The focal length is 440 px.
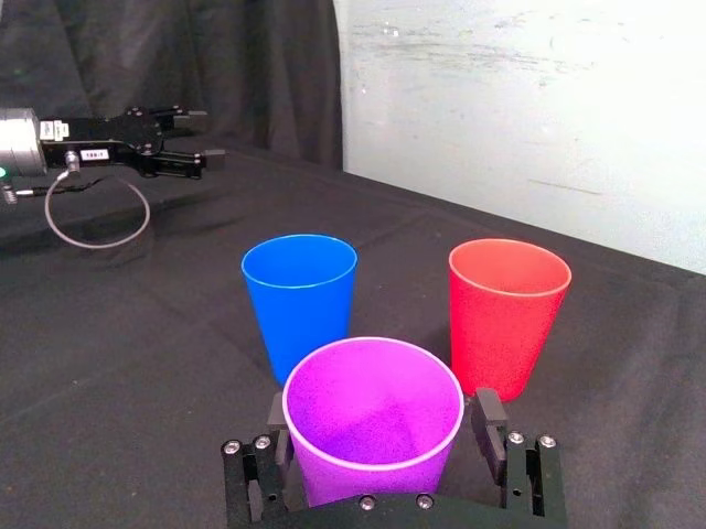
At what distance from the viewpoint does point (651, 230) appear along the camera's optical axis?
660 mm

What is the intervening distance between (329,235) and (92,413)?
10.83 inches

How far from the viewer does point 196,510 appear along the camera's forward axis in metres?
0.200

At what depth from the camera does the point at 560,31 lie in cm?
64.6

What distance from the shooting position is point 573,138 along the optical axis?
27.10 inches

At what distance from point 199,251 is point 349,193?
0.221m

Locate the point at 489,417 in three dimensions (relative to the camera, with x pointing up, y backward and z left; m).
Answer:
(-0.054, -0.161, -0.049)

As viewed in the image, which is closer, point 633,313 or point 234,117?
point 633,313

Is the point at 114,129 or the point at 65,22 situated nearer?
the point at 114,129

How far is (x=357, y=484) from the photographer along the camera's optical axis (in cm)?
14.1

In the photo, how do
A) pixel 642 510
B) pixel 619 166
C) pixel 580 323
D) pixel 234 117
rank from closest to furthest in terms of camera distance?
pixel 642 510
pixel 580 323
pixel 619 166
pixel 234 117

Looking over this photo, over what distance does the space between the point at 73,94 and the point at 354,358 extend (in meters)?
0.802

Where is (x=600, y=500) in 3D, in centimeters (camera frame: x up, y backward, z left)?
(-10.9, -20.4, -11.5)

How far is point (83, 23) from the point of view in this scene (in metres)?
0.702

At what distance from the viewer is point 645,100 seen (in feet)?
1.986

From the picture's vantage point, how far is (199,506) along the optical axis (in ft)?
0.663

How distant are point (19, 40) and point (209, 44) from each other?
0.949ft

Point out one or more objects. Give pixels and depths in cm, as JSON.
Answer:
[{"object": "purple cup", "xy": [374, 423], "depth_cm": 19.1}, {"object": "red cup", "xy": [509, 315], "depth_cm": 21.6}, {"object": "blue cup", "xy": [298, 291], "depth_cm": 21.6}]
